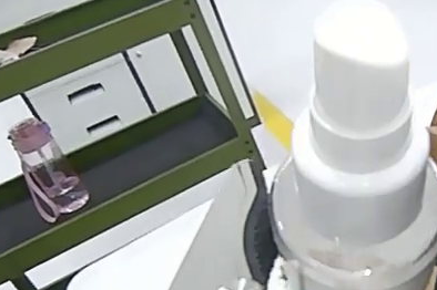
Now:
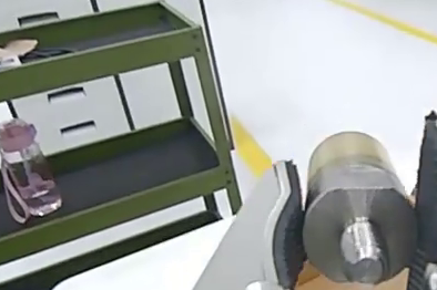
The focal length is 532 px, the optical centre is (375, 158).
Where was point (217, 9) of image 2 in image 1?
out of view
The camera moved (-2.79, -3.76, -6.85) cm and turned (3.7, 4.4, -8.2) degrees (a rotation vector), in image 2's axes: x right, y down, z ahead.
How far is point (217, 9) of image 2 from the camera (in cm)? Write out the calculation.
Same point in image 1: out of view, so can't triangulate
Depth by eye ~ 408.2 cm
